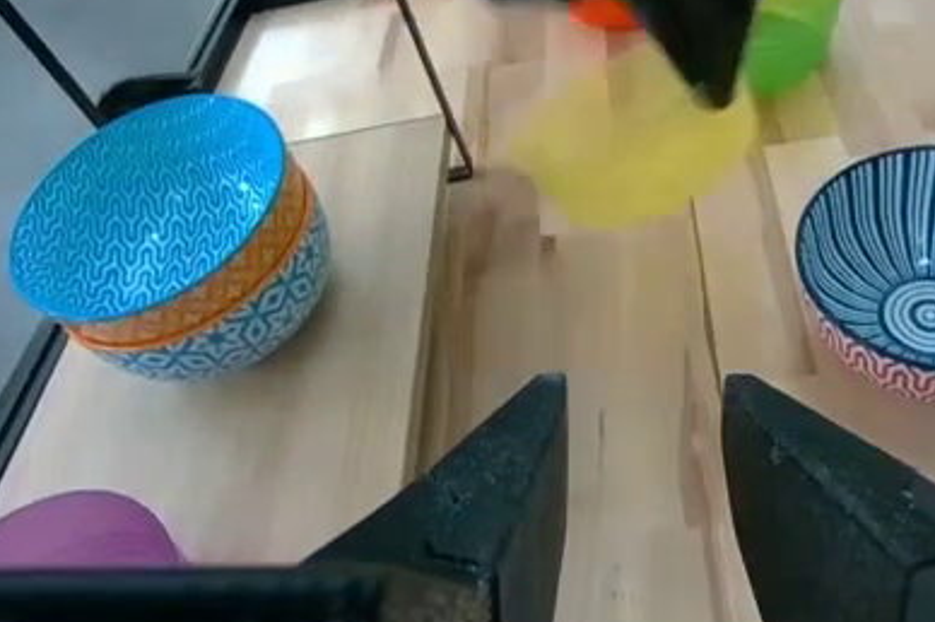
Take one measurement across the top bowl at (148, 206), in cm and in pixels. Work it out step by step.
Actual span: about 12.1 cm
Edge pixels: (14, 286), (279, 131)
Apparent span = sqrt((279 - 14)^2 + (286 - 131)^2) = 307 px
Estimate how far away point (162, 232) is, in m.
0.36
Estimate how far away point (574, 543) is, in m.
0.34
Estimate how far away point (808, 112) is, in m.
0.47
